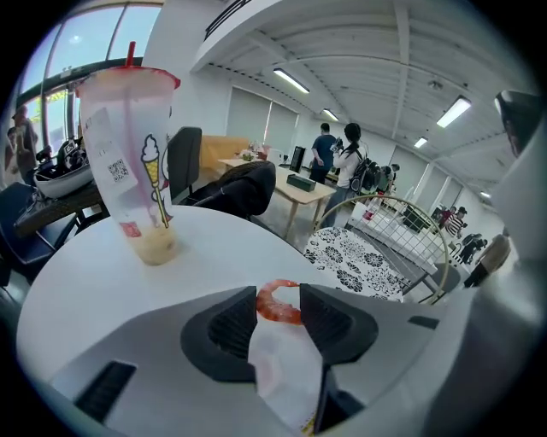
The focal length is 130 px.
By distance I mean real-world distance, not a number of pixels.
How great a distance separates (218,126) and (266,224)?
122.72 inches

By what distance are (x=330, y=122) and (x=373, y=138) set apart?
1817 millimetres

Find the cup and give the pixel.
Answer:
[129,161]

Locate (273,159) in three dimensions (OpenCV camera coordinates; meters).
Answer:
(-0.019, -0.699, 1.385)

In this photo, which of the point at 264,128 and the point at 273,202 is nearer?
the point at 273,202

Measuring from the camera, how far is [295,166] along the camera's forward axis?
473.4 centimetres

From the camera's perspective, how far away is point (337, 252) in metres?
0.477

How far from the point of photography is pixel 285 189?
3.453ft

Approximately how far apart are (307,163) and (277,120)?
2179mm

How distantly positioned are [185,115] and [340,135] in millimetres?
5220

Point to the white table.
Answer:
[214,247]

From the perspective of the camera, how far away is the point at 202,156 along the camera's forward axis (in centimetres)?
292.8

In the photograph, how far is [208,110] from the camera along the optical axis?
2.424 meters

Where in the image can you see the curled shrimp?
(275,305)

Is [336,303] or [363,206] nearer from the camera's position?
[336,303]

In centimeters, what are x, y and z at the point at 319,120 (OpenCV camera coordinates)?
(181.0, -414.8, 441.5)

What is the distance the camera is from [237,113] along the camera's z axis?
9.721 ft

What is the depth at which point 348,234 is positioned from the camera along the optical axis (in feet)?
1.801

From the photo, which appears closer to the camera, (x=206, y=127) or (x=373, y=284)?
(x=373, y=284)

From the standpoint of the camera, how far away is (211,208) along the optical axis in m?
0.405
